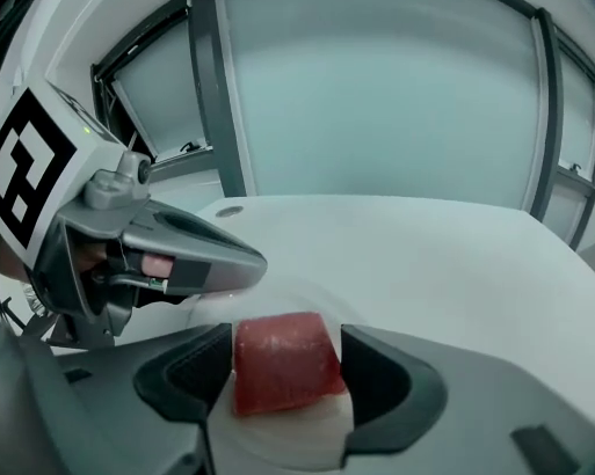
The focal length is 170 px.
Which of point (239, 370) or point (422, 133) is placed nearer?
point (239, 370)

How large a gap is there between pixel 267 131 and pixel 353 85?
0.396 meters

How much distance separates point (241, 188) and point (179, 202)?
47.8 centimetres

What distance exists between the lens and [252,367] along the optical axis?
8.1cm

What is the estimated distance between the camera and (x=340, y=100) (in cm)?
58.4

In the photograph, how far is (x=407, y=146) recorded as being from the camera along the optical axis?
0.628 metres

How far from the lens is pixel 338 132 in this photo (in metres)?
0.653

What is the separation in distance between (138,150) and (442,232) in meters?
1.666

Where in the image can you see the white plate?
(287, 444)

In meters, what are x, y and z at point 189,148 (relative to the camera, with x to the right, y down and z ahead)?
(-0.705, -0.598, 0.972)

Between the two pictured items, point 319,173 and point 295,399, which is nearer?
point 295,399

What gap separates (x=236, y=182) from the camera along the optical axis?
740mm

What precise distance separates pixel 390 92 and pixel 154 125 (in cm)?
137.6

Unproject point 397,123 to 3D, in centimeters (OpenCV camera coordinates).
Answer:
(40.5, -45.4, 59.0)

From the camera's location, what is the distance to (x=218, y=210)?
1.389 ft

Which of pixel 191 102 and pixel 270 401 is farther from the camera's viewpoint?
pixel 191 102

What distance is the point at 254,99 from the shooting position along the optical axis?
61.7 cm

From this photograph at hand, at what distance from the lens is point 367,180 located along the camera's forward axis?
0.735 m
